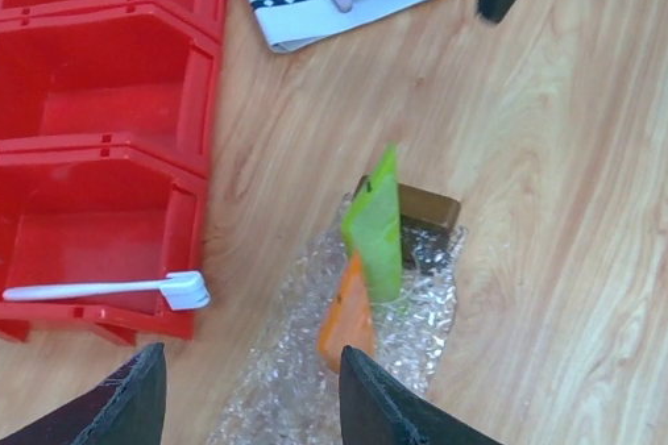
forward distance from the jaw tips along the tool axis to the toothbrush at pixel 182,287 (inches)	5.8
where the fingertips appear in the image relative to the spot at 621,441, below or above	above
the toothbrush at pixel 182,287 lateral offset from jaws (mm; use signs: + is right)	-46
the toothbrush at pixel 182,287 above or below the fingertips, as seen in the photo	above
